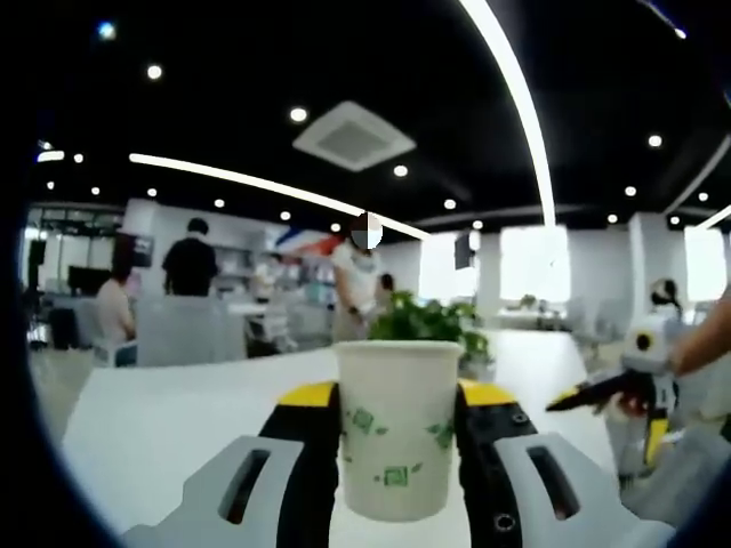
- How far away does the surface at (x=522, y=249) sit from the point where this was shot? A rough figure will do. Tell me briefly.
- Maybe 489 cm.
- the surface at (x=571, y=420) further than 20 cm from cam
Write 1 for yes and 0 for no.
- 1
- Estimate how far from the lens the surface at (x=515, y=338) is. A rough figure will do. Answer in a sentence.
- Its depth is about 144 cm.
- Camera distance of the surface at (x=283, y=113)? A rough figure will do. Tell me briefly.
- Looks like 194 cm.
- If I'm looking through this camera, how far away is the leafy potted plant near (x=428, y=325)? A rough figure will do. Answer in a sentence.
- The depth is 68 cm.
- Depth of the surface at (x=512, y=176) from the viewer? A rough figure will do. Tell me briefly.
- Roughly 314 cm.
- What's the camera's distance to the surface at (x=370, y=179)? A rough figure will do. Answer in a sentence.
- It's 388 cm away.
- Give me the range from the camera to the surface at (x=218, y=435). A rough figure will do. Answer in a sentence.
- It's about 33 cm away.
